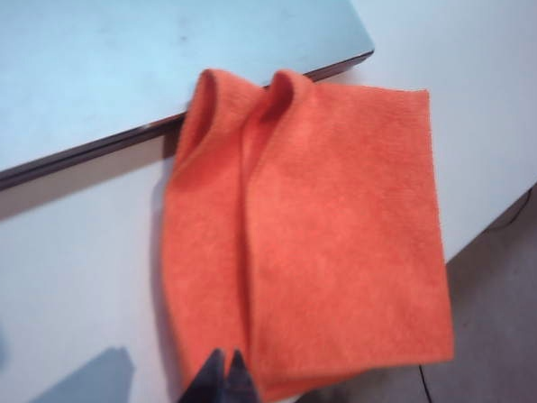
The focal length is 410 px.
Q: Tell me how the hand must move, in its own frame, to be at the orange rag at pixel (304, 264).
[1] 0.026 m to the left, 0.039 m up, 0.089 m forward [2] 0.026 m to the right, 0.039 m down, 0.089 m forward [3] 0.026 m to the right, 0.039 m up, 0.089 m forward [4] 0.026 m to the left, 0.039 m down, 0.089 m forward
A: 2
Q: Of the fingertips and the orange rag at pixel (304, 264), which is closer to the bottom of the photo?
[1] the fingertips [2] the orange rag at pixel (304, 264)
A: 1
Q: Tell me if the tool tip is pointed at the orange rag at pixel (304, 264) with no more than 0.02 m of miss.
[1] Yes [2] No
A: 2
